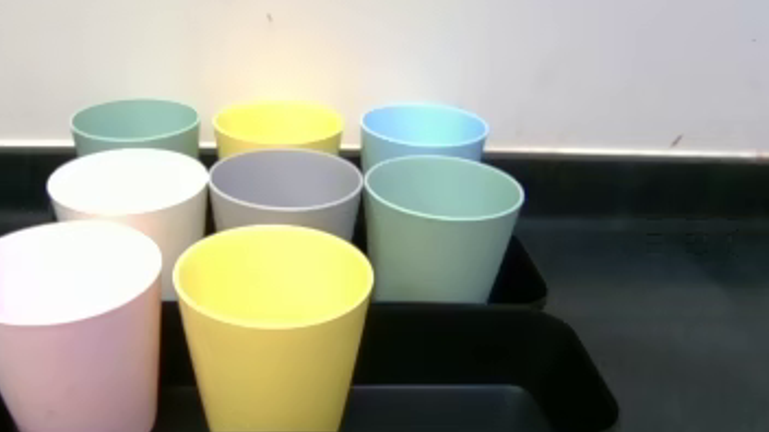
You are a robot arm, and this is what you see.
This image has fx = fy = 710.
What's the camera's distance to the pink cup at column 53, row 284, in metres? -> roughly 0.29 m
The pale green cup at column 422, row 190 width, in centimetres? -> roughly 6 cm
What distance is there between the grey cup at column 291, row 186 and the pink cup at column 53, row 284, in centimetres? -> roughly 14 cm
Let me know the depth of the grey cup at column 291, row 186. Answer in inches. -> roughly 15 in
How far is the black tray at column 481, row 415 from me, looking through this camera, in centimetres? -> roughly 33 cm
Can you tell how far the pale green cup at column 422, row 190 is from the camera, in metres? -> roughly 0.37 m
